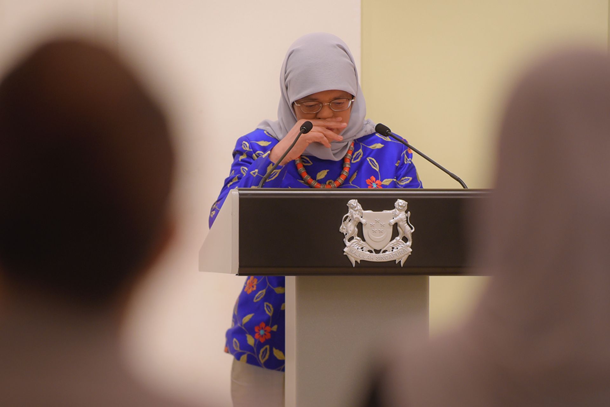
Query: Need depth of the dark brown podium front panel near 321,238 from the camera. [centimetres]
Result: roughly 183.0 cm
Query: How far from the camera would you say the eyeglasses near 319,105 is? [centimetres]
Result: roughly 245.4 cm
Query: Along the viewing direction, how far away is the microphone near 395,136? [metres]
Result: roughly 2.295 m
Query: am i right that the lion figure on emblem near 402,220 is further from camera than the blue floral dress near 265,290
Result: no
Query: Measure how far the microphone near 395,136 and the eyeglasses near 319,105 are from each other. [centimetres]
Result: roughly 25.7 cm
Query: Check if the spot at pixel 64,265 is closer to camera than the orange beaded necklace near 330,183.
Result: yes
